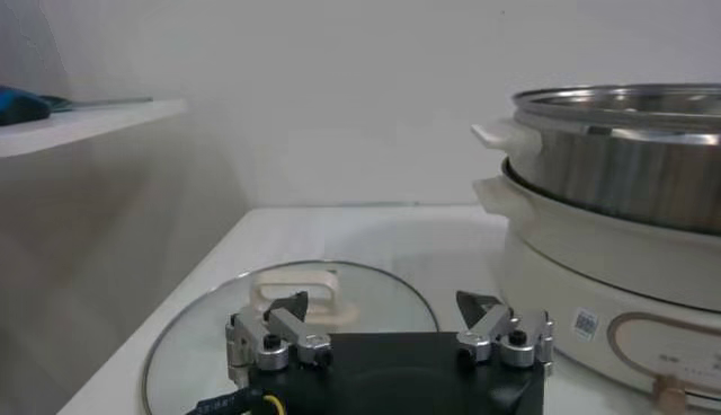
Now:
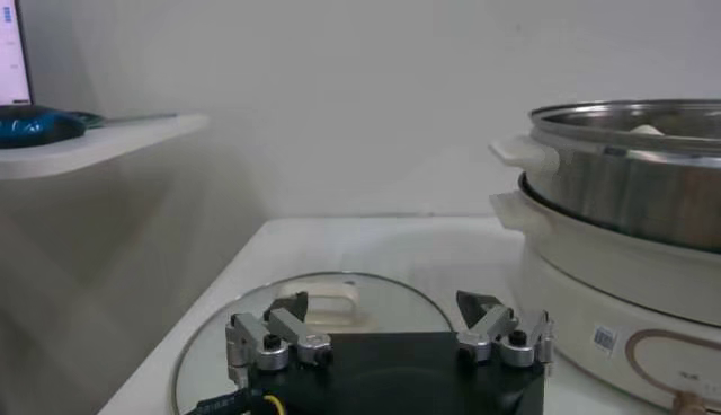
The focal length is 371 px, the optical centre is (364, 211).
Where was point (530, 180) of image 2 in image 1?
[513, 164]
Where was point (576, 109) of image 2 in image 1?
[560, 94]
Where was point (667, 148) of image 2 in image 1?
[650, 125]
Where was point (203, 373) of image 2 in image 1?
[177, 369]
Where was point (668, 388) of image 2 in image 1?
[648, 371]
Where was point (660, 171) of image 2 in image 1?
[644, 150]
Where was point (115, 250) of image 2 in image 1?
[91, 242]
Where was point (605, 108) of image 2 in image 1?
[589, 93]
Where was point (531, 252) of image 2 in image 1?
[514, 236]
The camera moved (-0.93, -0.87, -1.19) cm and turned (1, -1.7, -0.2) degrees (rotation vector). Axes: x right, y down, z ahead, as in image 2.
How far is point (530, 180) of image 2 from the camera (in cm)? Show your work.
Match in image 1: (513, 164)
Lens distortion: small
Without the rotation = (513, 164) rotated by (-1, 1.7, 0.2) degrees = (526, 171)
Parallax in y = 171 - 180 = -9 px, too small to triangulate
Depth: about 36.3 cm
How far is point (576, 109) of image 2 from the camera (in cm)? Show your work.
Match in image 1: (560, 94)
Lens distortion: small
Without the rotation = (560, 94) rotated by (-1, 1.7, 0.2) degrees = (574, 100)
Parallax in y = 100 - 109 = -9 px, too small to triangulate
Depth: about 43.1 cm
